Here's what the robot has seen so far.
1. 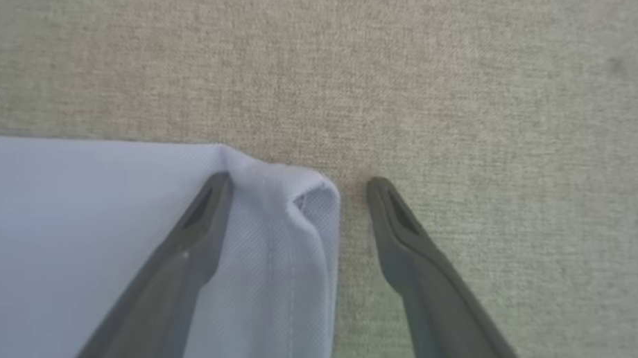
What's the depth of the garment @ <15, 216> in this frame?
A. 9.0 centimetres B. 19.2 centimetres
A

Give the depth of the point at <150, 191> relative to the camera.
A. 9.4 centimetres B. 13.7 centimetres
A

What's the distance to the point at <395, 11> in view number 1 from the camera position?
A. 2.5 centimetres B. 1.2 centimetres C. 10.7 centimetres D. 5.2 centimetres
C

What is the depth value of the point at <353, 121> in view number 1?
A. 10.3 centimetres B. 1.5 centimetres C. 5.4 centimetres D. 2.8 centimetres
A

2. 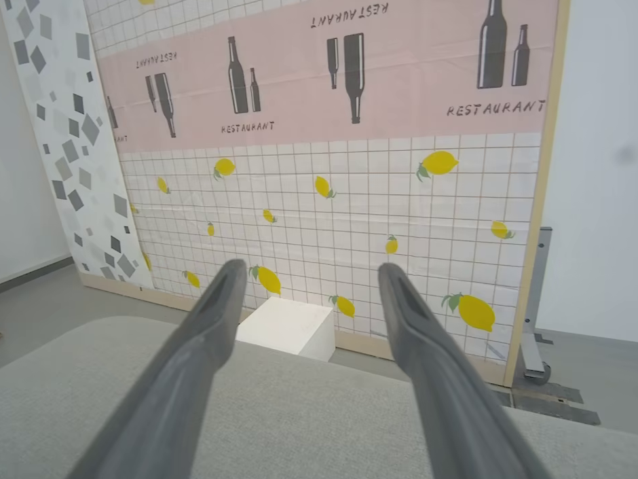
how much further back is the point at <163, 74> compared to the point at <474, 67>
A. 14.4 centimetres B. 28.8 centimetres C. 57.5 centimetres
B

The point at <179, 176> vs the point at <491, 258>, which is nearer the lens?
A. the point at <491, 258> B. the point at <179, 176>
A

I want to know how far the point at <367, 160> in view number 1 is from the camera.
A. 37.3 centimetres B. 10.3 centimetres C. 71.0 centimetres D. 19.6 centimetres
B

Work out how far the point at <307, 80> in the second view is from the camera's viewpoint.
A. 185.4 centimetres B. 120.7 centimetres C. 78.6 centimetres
C

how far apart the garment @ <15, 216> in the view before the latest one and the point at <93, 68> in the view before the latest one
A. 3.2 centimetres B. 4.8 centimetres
B

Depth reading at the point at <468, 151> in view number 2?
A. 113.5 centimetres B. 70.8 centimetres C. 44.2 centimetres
B

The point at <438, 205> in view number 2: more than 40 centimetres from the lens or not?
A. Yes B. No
A

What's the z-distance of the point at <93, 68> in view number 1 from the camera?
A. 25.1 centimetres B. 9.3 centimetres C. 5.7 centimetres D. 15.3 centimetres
B

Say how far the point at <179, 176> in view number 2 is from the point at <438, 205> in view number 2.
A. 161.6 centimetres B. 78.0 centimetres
B

